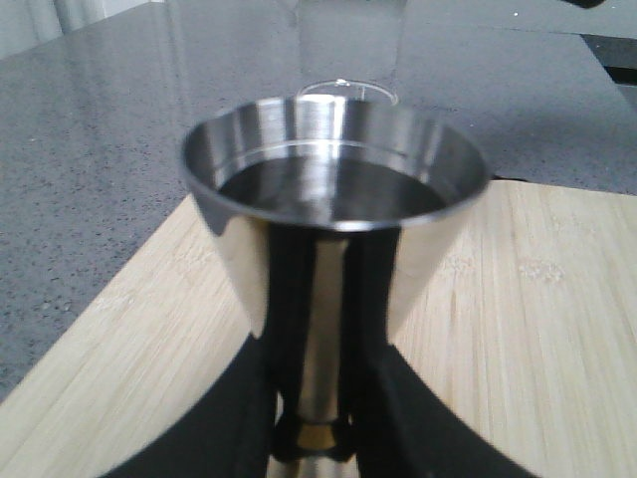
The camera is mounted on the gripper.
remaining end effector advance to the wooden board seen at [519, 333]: 7.3 centimetres
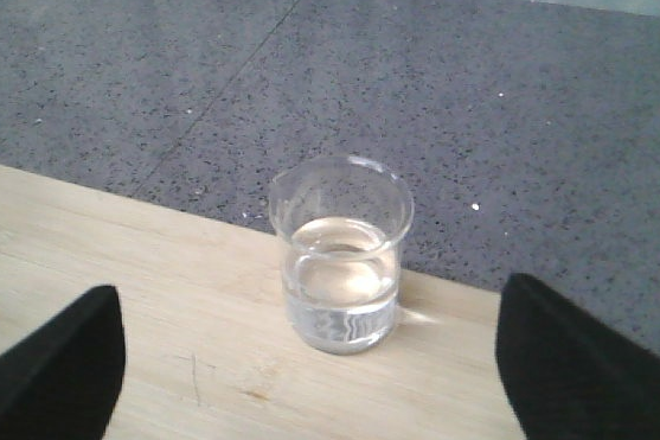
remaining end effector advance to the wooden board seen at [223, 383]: 7.1 centimetres
